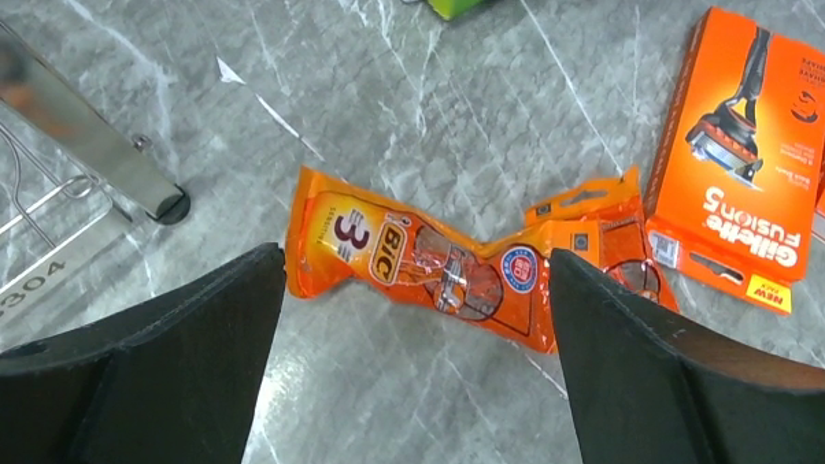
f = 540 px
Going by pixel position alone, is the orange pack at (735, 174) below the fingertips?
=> No.
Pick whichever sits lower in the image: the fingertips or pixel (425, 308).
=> Pixel (425, 308).
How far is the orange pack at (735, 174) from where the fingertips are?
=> Roughly 0.276 metres.
